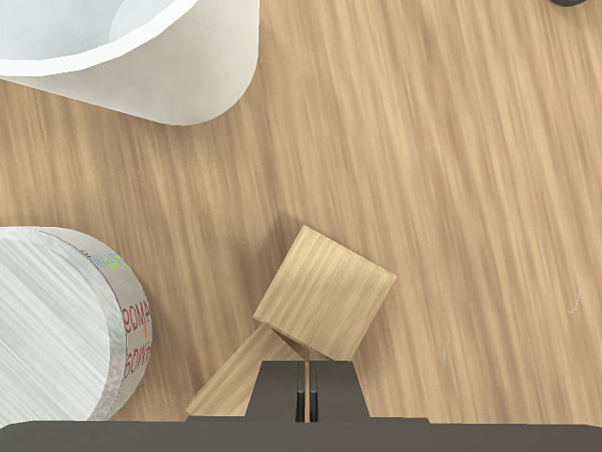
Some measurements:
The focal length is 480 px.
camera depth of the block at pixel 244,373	17.8 cm
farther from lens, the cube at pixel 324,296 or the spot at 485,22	the spot at 485,22
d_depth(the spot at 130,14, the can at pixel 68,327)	3.2 cm
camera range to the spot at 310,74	19.7 cm
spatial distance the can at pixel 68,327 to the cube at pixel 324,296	8.8 cm
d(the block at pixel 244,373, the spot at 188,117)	9.6 cm
